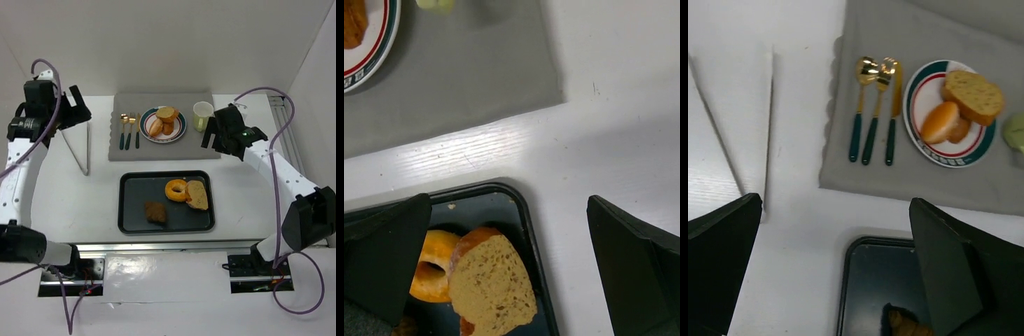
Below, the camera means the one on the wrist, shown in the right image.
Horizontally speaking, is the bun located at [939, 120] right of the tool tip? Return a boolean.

True

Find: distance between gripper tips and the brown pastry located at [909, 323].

Close to 15.1 inches.

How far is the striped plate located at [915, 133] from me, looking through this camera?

Around 18.8 inches.

